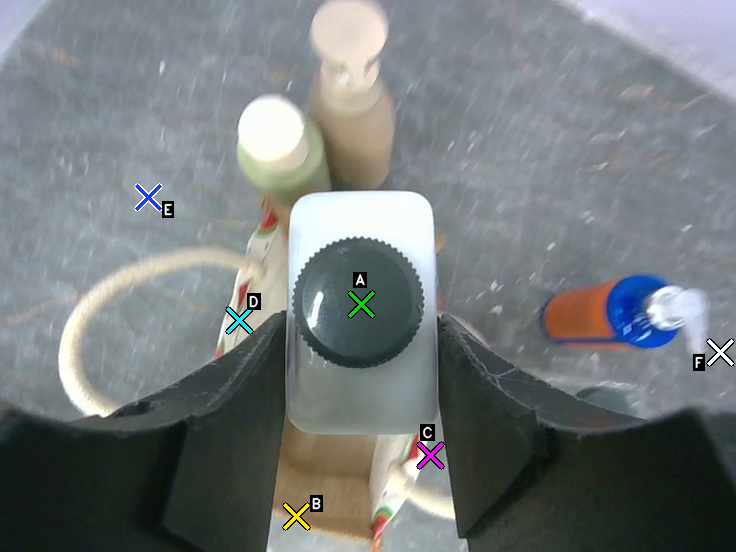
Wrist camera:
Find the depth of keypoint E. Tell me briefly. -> That's 47.4 cm.
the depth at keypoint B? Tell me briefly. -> Roughly 29.6 cm from the viewpoint.
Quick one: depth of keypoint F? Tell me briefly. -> Maybe 46.0 cm.
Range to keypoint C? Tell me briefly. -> 44.1 cm or so.
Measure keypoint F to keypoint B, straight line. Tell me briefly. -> I'd say 45.1 cm.
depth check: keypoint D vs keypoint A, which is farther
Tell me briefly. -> Keypoint D is more distant.
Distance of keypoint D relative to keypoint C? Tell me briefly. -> About 24.4 cm apart.
